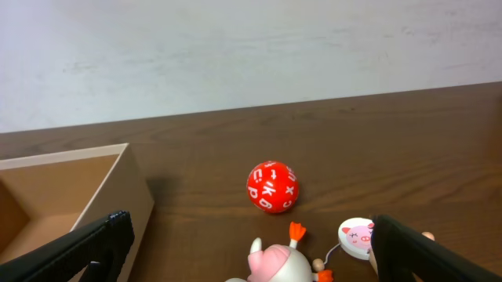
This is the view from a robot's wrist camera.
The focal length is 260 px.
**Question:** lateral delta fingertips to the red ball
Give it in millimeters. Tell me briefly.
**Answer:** Probably 25 mm to the right.

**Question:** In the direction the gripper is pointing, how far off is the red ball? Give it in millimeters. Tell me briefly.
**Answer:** The red ball is 166 mm ahead.

